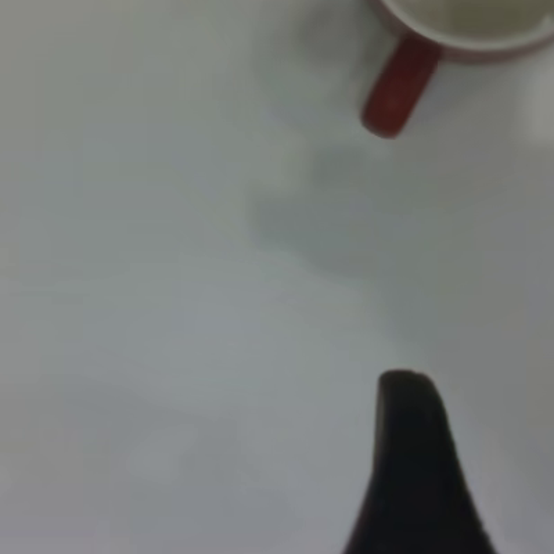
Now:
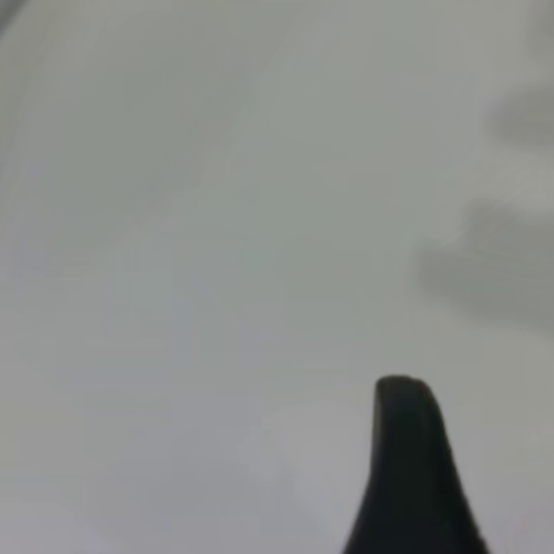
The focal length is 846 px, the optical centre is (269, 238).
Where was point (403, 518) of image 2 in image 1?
on the gripper
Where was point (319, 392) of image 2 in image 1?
[336, 226]
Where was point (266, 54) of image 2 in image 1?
out of view
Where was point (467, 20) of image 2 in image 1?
out of view
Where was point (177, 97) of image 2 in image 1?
out of view
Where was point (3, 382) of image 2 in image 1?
out of view
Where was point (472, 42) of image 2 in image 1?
out of view
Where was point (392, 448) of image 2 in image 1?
on the gripper
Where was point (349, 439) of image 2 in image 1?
on the gripper
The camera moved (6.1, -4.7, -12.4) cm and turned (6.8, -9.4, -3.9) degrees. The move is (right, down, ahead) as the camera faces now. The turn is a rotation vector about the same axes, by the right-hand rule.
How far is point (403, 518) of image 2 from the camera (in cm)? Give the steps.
In image 1: it moves with the camera, so can't triangulate
Depth ≈ 9.1 cm
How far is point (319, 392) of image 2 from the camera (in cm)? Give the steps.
In image 1: (336, 226)
Lens distortion: small
Corrected for the turn = (336, 226) rotated by (-6.8, 9.4, 3.9) degrees = (477, 338)
Shift in x = 477 − 319 = 158 px
Pixels from centre = 477 − 269 = 208 px
Depth = (focal length × move right − pixels from centre × move ahead) / shift = (846 × 6.1 − 208 × (-12.4)) / 158 = (5160.6 − (-2579.2)) / 158 = 7739.8 / 158 = 49.0 cm
